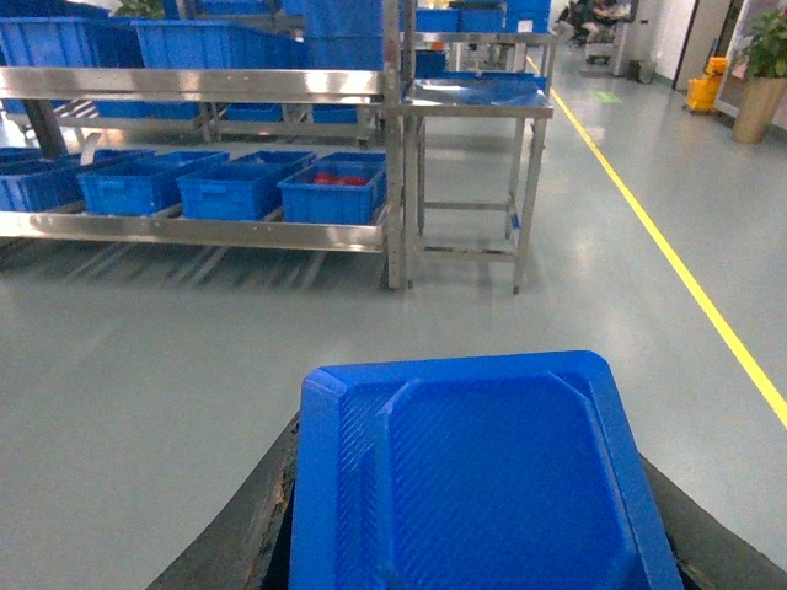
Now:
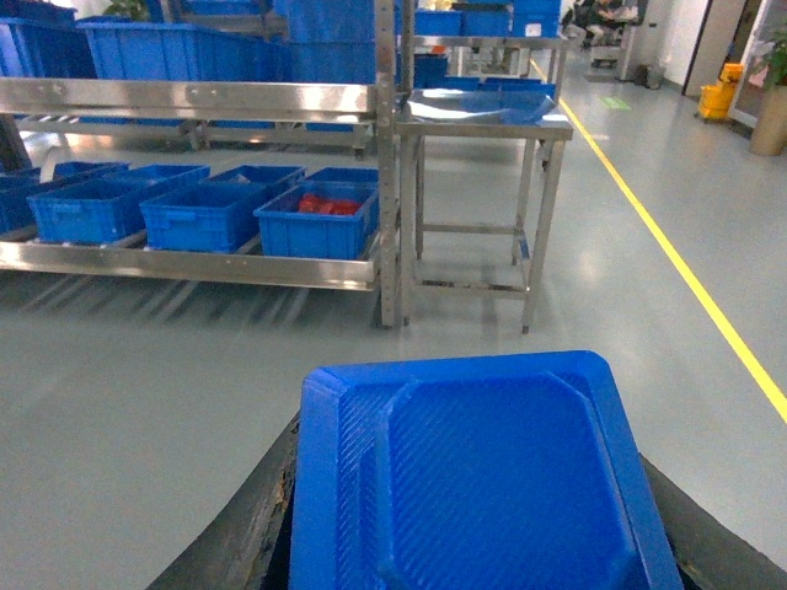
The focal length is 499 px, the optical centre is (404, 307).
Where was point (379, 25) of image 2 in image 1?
[386, 20]
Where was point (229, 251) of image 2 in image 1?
[255, 219]
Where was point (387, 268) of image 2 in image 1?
[394, 235]
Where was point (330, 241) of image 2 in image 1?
[344, 209]
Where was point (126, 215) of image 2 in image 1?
[162, 191]
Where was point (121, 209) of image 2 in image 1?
[158, 185]
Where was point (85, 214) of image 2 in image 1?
[127, 189]
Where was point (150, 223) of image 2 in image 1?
[186, 195]
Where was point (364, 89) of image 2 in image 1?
[374, 74]
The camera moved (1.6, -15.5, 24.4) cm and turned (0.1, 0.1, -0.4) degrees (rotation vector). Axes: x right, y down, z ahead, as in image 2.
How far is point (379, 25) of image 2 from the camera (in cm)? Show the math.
Match in image 1: (386, 20)
Lens distortion: small
Without the rotation = (386, 20) rotated by (-0.1, -0.1, 0.4) degrees = (387, 21)
Parallax in x = 387 - 379 = 8 px, too small to triangulate
Estimated depth ≈ 136.5 cm
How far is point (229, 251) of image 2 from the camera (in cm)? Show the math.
Match in image 1: (255, 219)
Lens distortion: small
Without the rotation = (255, 219) rotated by (-0.1, -0.1, 0.4) degrees = (255, 219)
Parallax in y = 219 - 251 = -32 px
Pixels from centre = 219 - 307 = -88 px
Depth = (focal length * move down - pixels from centre * move ahead) / parallax = (499 * (-15.5) - (-88) * 24.4) / (-32) = (-7734.5 - (-2147.2)) / (-32) = -5587.3 / (-32) = 174.6 cm
